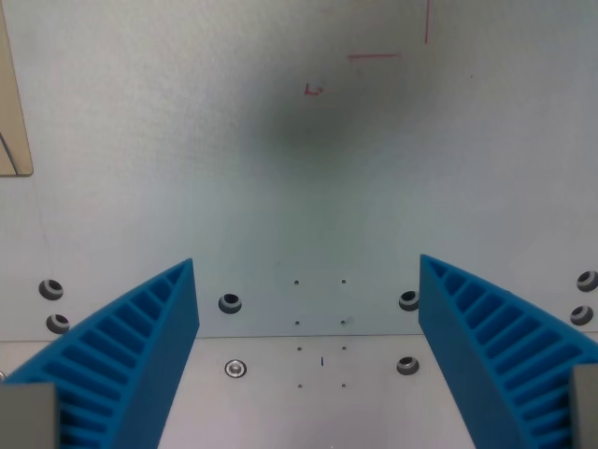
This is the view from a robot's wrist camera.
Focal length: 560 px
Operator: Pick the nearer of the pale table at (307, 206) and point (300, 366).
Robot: Closer: the pale table at (307, 206)
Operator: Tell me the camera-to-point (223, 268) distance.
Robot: 43.0 cm from the camera.
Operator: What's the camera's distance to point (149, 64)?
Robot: Close to 35.8 cm.
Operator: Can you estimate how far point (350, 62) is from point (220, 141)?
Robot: About 10.1 cm, straight-line.
